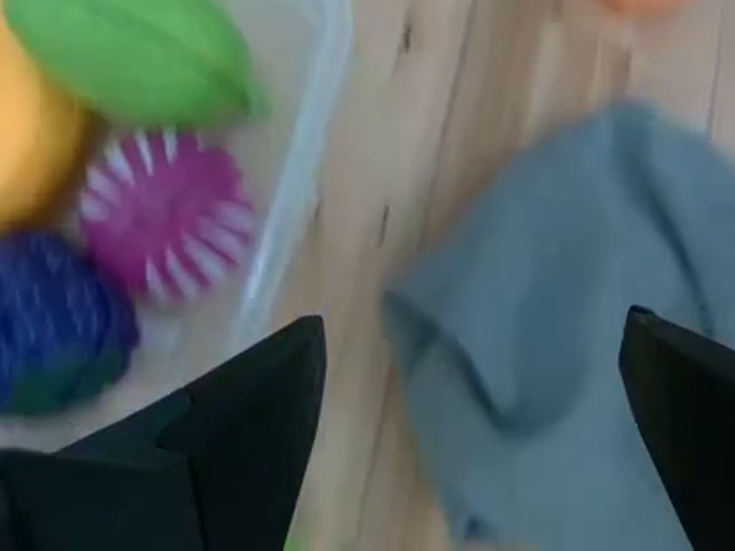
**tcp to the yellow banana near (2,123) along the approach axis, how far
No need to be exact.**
0.08 meters in the pointing direction.

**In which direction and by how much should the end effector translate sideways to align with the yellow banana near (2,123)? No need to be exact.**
My estimate is 0.14 meters to the left.

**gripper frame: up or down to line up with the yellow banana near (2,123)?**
Go up.

